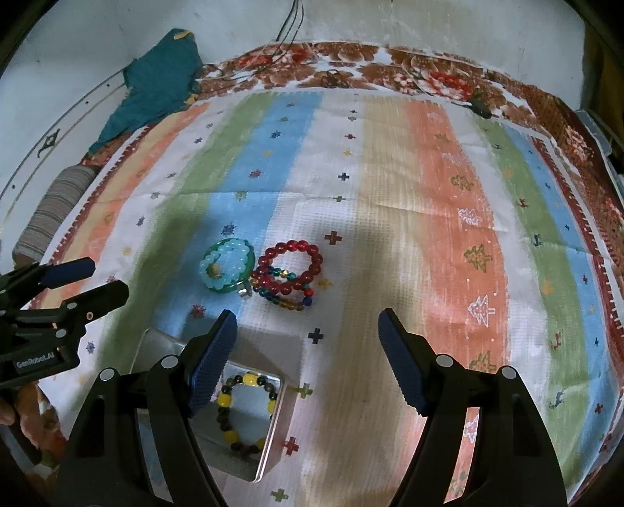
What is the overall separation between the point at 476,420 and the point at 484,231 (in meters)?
0.241

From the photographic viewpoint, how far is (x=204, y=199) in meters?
0.349

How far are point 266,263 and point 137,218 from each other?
28.1cm

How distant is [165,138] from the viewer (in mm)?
493

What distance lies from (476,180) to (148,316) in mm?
531

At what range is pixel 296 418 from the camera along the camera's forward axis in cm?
18.6

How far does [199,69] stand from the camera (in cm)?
68.2

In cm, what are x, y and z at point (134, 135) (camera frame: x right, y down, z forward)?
(-59.3, -40.1, 56.8)

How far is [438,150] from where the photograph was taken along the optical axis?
1.186ft

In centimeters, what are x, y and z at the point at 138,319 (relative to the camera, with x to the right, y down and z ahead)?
(-22.7, 8.5, 24.7)

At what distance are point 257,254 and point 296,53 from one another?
81.2 centimetres

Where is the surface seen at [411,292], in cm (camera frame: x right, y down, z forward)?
(10.8, 4.1, 24.1)

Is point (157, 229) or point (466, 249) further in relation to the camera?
point (157, 229)

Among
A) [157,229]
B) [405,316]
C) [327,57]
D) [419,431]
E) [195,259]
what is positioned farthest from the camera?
[327,57]

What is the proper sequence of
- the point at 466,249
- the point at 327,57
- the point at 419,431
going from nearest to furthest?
the point at 419,431 → the point at 466,249 → the point at 327,57

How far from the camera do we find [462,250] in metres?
0.258

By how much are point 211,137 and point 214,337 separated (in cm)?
49.6

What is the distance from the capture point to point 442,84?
0.496 m

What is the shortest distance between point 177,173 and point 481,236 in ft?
1.730

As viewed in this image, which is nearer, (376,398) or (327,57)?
(376,398)

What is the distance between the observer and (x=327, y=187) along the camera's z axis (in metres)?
0.329

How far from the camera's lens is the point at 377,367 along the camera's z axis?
206 millimetres

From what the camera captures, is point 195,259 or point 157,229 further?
point 157,229
